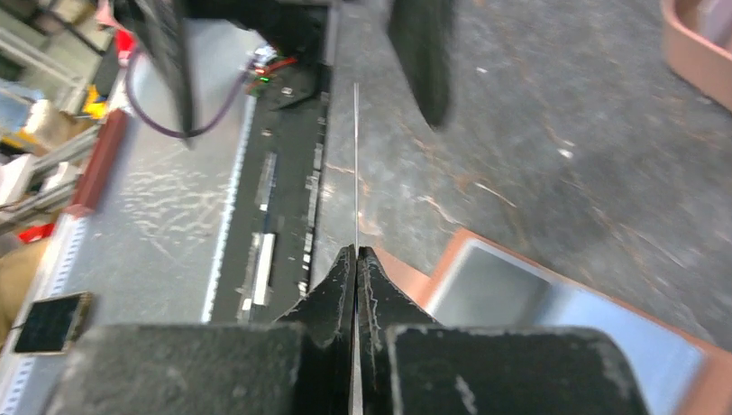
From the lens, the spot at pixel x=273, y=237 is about 38.0 cm away.
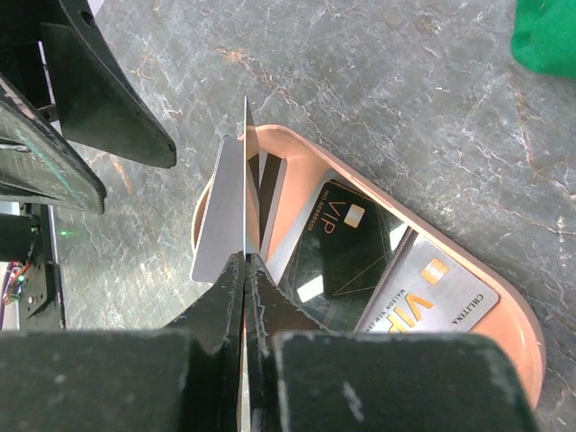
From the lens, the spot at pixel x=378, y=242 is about 20.3 cm away.
